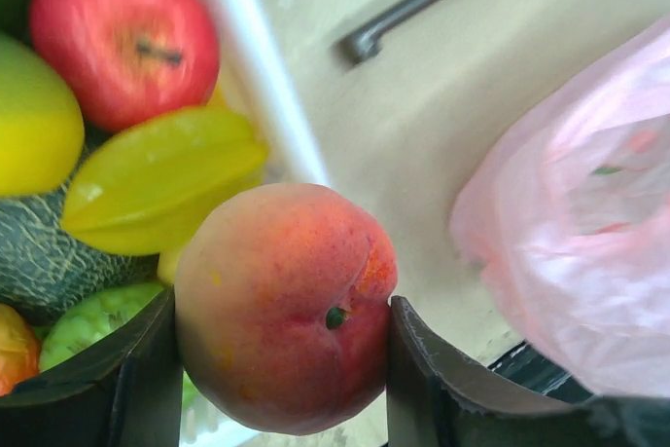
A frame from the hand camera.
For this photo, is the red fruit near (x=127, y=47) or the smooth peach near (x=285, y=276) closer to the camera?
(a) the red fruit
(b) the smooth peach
(b)
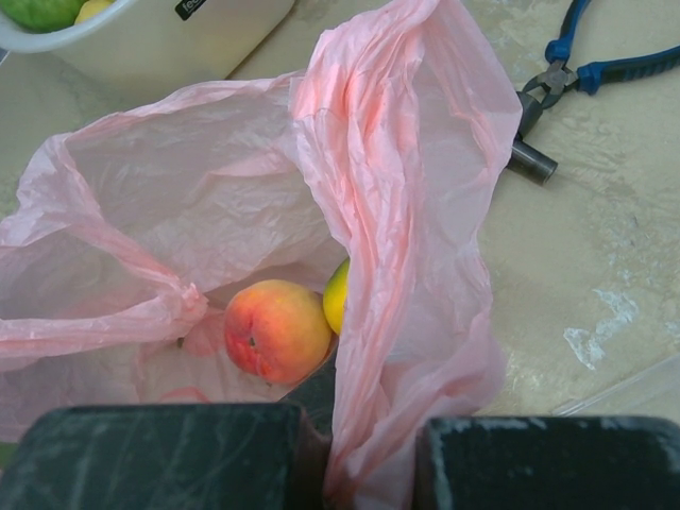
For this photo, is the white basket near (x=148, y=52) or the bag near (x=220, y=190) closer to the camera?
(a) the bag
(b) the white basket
(a)
